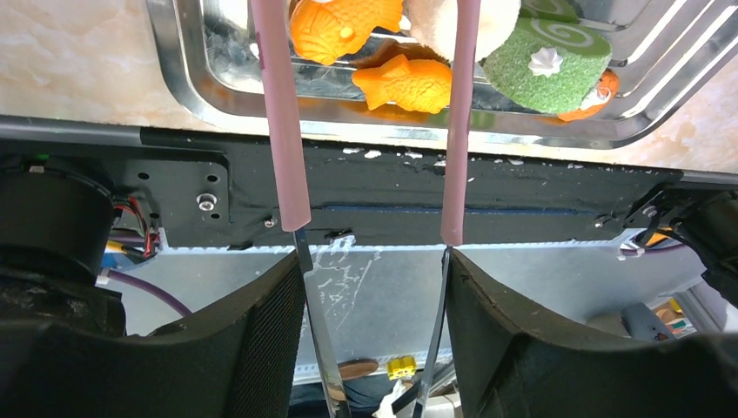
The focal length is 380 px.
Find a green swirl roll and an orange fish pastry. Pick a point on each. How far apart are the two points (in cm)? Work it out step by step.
Green swirl roll: pixel (552, 95), depth ≈ 19.7 cm
Orange fish pastry: pixel (411, 83), depth ≈ 21.0 cm
Difference in the image plane ≈ 7.4 cm
Depth difference = 21.0 − 19.7 = 1.3 cm
Distance = √(difference in the image plane² + depth difference²) = √(7.4² + 1.3²) = 7.5 cm
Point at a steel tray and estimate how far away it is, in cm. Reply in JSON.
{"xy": [672, 37], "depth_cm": 24.0}
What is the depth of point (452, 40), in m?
0.18
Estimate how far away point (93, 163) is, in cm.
22.3
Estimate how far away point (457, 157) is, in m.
0.13
